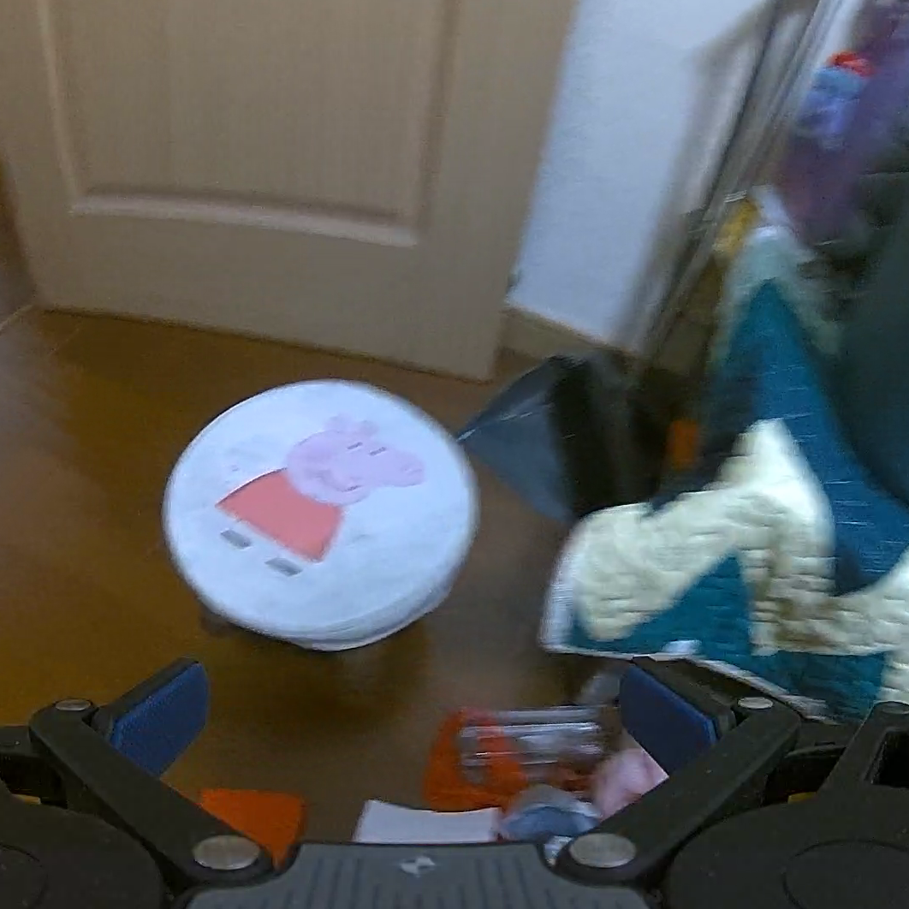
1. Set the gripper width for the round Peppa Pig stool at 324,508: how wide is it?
Approximately 27.9 centimetres.
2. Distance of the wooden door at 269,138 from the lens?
68.0 centimetres, roughly.
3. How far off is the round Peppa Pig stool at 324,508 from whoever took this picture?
About 56.8 centimetres from the camera.
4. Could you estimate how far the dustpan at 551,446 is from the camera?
Looks like 84.9 centimetres.
